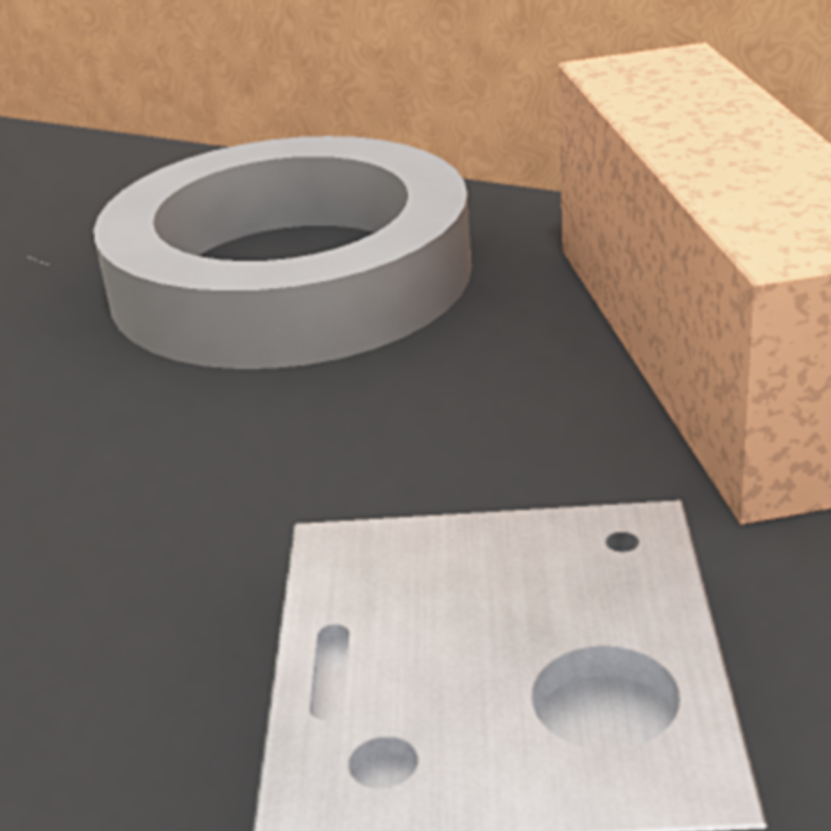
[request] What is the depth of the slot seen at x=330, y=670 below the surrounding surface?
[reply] 3 mm
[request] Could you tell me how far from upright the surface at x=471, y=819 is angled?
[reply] 90 deg
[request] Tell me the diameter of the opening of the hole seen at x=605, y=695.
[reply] 25 mm
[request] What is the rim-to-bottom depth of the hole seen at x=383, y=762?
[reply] 4 mm
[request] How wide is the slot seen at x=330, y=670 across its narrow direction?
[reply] 6 mm
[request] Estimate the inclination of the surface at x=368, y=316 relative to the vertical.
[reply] 0 deg
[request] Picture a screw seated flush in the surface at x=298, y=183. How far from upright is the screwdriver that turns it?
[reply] 90 deg
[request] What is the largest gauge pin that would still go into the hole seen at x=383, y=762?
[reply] 12 mm
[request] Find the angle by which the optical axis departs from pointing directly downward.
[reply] 58 deg
